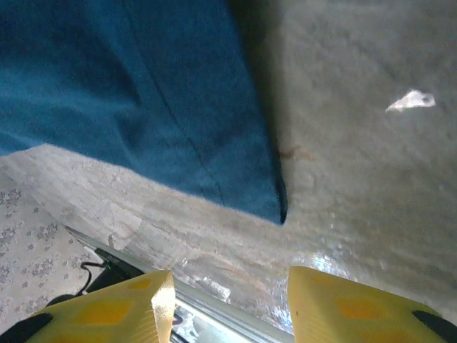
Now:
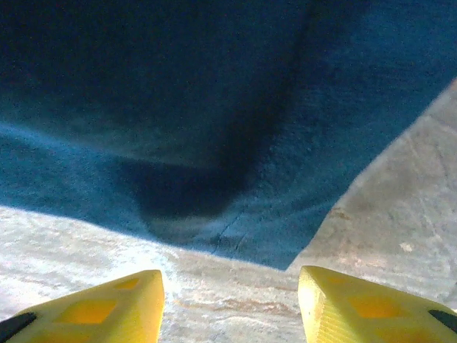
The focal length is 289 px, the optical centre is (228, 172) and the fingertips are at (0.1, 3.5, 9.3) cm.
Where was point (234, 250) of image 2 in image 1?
[220, 199]
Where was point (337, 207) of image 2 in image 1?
[298, 145]
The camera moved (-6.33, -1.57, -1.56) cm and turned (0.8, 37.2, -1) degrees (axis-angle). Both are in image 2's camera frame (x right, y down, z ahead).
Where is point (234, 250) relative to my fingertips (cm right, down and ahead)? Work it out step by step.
Same point in image 1: (220, 199)
Lens distortion: small
With the camera's turn undone = (220, 199) rotated by (-0.8, -37.2, 1) degrees = (-5, 209)
Shift in x = -5 - 234 = -239 px
Pixels from centre = -5 - 228 = -233 px
Depth = (focal length * move right - pixels from centre * move ahead) / shift = (289 * (-6.33) - (-233) * (-1.56)) / (-239) = (-1829.37 - 363.48) / (-239) = -2192.85 / (-239) = 9.2 cm
Right of the camera = (x - centre x) * depth / focal length = (234 - 228) * 9.2 / 289 = 0.2 cm
Down from the camera = (y - centre y) * depth / focal length = (250 - 172) * 9.2 / 289 = 2.5 cm
From the fingertips = (right, down, depth) - fingertips = (0.2, 2.5, 9.2) - (0.1, 3.5, 9.3) = (0.1, -1.0, -0.1) cm
Between the fingers? maybe
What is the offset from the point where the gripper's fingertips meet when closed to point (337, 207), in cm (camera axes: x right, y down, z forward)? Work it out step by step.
Same point in image 1: (298, 145)
Lens distortion: small
With the camera's turn undone = (298, 145) rotated by (-0.8, -37.2, 1) degrees = (102, 147)
Shift in x = 102 - 337 = -235 px
Pixels from centre = 102 - 228 = -126 px
Depth = (focal length * move right - pixels from centre * move ahead) / shift = (289 * (-6.33) - (-126) * (-1.56)) / (-235) = (-1829.37 - 196.56) / (-235) = -2025.93 / (-235) = 8.6 cm
Right of the camera = (x - centre x) * depth / focal length = (337 - 228) * 8.6 / 289 = 3.2 cm
Down from the camera = (y - centre y) * depth / focal length = (207 - 172) * 8.6 / 289 = 1.0 cm
From the fingertips = (right, down, depth) - fingertips = (3.2, 1.0, 8.6) - (0.1, 3.5, 9.3) = (3.1, -2.5, -0.7) cm
Between the fingers? no
